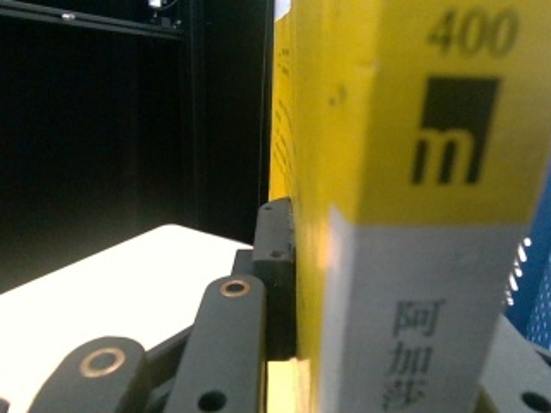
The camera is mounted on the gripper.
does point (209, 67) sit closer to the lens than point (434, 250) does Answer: No.
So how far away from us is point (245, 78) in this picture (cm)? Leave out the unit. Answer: 155
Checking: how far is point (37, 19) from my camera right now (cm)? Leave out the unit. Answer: 105
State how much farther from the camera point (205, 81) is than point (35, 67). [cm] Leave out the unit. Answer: 45
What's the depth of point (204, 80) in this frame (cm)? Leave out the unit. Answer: 161
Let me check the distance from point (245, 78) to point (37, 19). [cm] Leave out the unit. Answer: 73
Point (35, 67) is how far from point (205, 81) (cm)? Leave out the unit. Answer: 64
